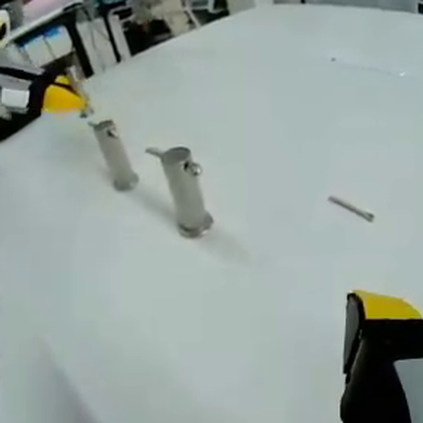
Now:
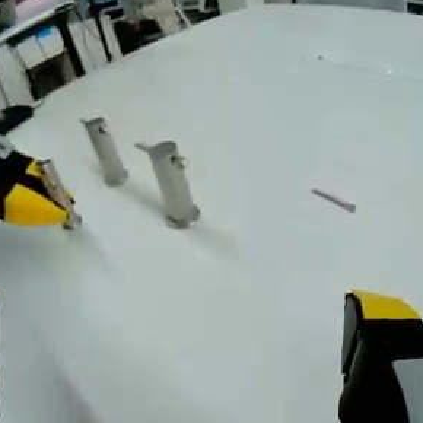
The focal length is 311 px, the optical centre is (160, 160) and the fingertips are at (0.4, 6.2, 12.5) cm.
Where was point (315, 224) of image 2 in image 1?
[328, 231]
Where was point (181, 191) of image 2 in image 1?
[194, 199]
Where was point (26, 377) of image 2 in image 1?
[26, 380]
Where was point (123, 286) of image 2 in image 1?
[131, 295]
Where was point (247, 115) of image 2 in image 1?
[259, 119]
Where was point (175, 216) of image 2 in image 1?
[187, 225]
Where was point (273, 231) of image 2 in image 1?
[287, 239]
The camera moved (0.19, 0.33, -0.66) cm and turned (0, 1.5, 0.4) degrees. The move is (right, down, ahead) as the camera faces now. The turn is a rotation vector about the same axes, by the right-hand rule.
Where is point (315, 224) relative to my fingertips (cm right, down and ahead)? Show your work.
Match in image 1: (328, 231)
Lens distortion: too large to triangulate
Depth by eye ~ 19.4 cm
Right of the camera ~ 10.8 cm
Down from the camera ~ 4.4 cm
Offset = (right, down, depth) - fingertips = (10.8, 4.4, 19.4) - (0.4, 6.2, 12.5) = (10.4, -1.8, 6.9) cm
Between the fingers? no
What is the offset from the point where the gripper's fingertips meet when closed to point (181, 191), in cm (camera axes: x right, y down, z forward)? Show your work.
Match in image 1: (194, 199)
Lens distortion: small
Without the rotation = (194, 199) rotated by (0, -1.5, -0.4) degrees = (186, 199)
Parallax in y = 199 - 191 = 8 px, too small to triangulate
Depth by eye ~ 21.3 cm
Right of the camera = (x - centre x) * depth / focal length = (181 - 160) * 21.3 / 311 = 1.4 cm
Down from the camera = (y - centre y) * depth / focal length = (191 - 160) * 21.3 / 311 = 2.1 cm
Offset = (right, down, depth) - fingertips = (1.4, 2.1, 21.3) - (0.4, 6.2, 12.5) = (1.0, -4.1, 8.8) cm
Between the fingers? no
